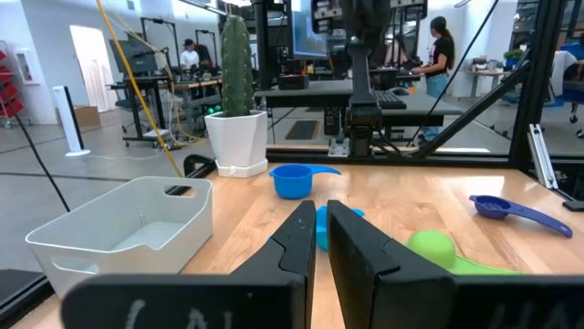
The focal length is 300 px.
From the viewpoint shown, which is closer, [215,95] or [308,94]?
[308,94]

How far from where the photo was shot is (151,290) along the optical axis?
36mm

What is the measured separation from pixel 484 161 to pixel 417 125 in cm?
38.4

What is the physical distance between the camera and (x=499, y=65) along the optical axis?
472.6cm

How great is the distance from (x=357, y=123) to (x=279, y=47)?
0.64m

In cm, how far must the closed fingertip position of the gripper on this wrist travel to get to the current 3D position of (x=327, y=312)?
23.5

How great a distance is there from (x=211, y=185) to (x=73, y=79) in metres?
6.30

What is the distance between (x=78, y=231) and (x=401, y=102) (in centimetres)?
105.4

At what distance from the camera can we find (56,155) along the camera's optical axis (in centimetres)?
388.6

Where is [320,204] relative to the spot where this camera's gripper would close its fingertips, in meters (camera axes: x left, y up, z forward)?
(-0.038, -0.048, 0.432)

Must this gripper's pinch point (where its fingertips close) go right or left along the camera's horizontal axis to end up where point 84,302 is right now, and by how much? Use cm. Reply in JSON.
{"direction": "left", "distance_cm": 3.6}

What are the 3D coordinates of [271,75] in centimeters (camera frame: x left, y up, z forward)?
(9.3, 37.5, 120.4)

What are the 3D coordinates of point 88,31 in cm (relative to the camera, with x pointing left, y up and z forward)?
(356.3, 235.6, 507.5)

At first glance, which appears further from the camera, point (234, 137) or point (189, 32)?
point (189, 32)

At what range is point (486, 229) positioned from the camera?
438 mm

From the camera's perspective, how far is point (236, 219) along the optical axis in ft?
1.63

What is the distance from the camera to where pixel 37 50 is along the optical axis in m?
4.74

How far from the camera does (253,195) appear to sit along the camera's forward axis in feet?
1.94

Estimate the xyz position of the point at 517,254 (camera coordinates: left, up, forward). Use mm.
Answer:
(-292, -113, 382)

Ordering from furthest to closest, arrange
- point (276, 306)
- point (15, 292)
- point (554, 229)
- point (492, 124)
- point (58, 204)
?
point (492, 124), point (58, 204), point (554, 229), point (15, 292), point (276, 306)

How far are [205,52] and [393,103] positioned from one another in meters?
4.46

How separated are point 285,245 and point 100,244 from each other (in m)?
0.43

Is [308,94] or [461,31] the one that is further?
[461,31]

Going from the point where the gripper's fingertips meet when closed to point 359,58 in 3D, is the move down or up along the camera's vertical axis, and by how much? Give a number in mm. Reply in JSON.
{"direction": "up", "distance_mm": 274}

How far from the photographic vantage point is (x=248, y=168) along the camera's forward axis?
67.4 centimetres

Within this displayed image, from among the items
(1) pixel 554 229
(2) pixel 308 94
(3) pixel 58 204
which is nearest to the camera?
(1) pixel 554 229

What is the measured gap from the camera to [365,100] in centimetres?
70.2
